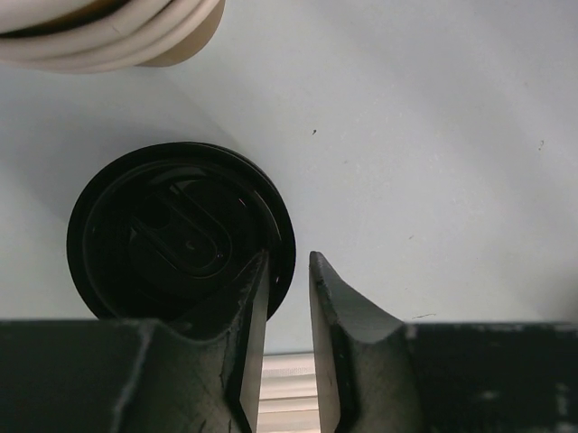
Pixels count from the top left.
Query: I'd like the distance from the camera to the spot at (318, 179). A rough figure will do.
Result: 19 cm
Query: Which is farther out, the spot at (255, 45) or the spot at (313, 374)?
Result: the spot at (313, 374)
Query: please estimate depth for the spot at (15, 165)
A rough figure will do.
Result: 17 cm
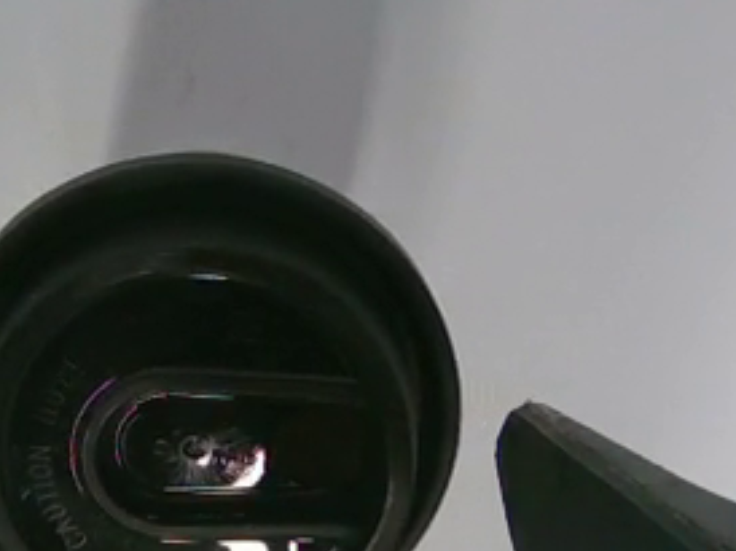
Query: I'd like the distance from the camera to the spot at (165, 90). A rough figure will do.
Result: 24 cm
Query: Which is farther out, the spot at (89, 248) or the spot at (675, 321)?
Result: the spot at (675, 321)
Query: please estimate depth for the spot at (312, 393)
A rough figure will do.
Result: 15 cm
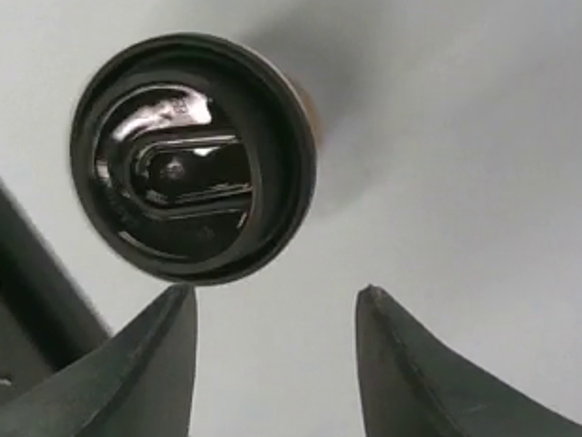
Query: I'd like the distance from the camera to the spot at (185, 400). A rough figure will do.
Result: 14 cm
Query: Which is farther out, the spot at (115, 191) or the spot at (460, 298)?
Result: the spot at (460, 298)
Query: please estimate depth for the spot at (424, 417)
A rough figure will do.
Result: 9 cm
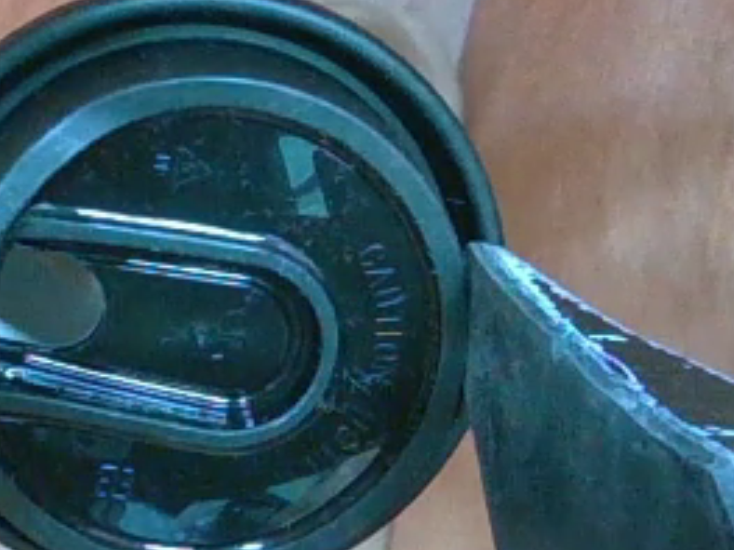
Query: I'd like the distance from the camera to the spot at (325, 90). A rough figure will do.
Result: 14 cm
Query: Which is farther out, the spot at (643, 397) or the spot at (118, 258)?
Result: the spot at (118, 258)
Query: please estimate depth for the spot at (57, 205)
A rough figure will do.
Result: 13 cm
